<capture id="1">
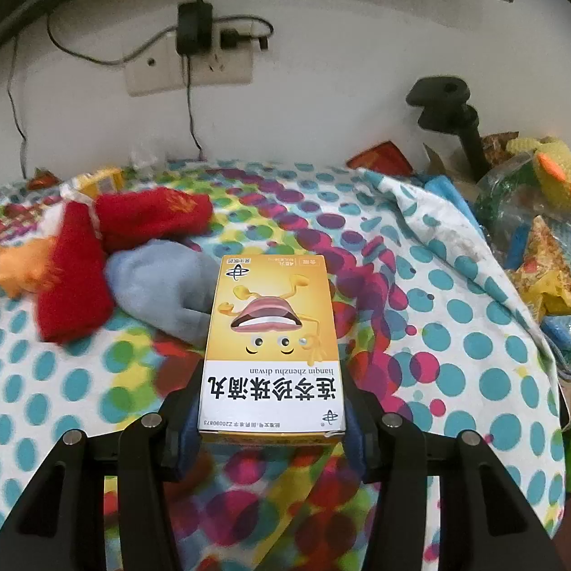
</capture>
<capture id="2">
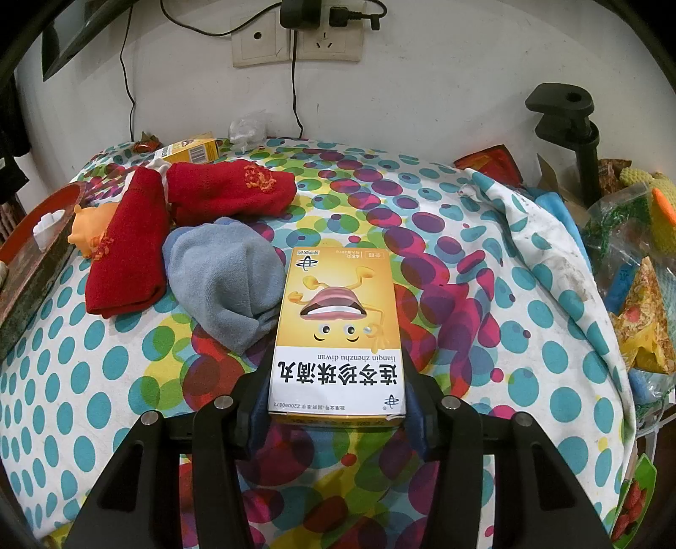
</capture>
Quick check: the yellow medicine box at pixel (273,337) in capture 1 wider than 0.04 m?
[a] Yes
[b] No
[a] Yes
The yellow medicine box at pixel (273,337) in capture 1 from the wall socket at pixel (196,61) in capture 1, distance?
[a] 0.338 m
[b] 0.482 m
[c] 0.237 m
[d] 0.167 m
[a] 0.338 m
